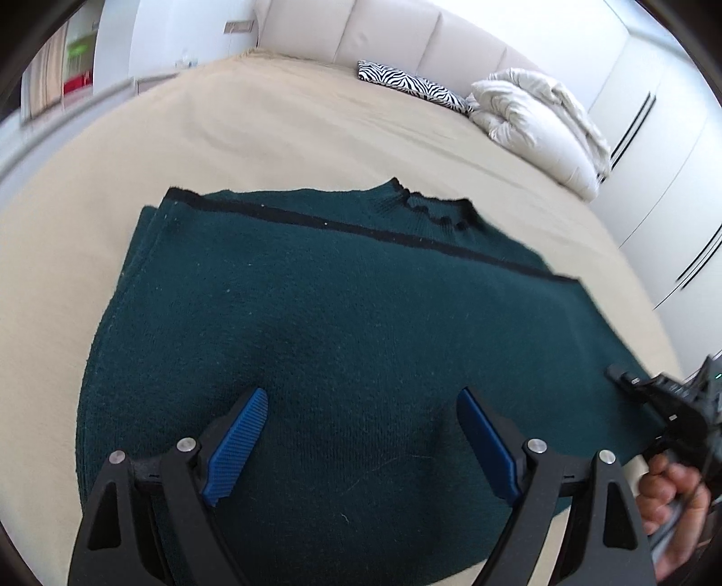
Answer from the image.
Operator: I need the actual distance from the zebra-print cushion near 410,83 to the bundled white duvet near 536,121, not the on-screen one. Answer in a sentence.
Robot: The segment joining the zebra-print cushion near 410,83 and the bundled white duvet near 536,121 has a length of 61.6cm.
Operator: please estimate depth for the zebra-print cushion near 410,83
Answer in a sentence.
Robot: From the lens, the zebra-print cushion near 410,83 is about 95.1cm away.
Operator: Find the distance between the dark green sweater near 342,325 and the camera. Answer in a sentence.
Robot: The distance between the lens and the dark green sweater near 342,325 is 14.0cm.
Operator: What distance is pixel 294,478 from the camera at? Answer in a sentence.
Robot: The depth at pixel 294,478 is 9.7cm.
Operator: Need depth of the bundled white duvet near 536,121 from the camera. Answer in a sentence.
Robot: In this image, the depth of the bundled white duvet near 536,121 is roughly 68.6cm.
